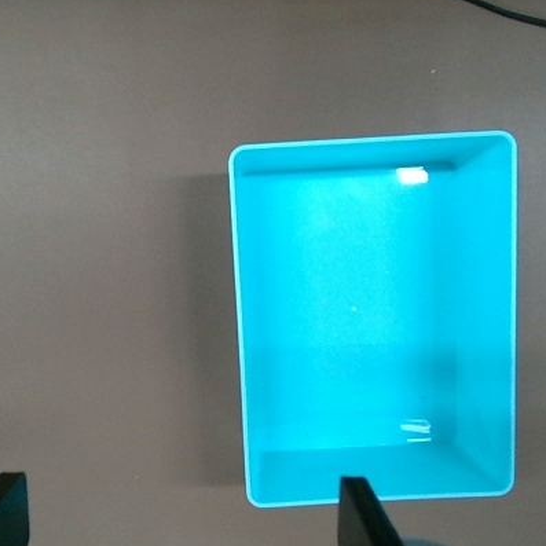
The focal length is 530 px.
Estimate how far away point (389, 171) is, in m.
0.533
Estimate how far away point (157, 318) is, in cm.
55.9
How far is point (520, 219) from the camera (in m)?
0.539
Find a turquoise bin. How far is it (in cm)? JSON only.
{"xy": [374, 244], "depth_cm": 54.2}
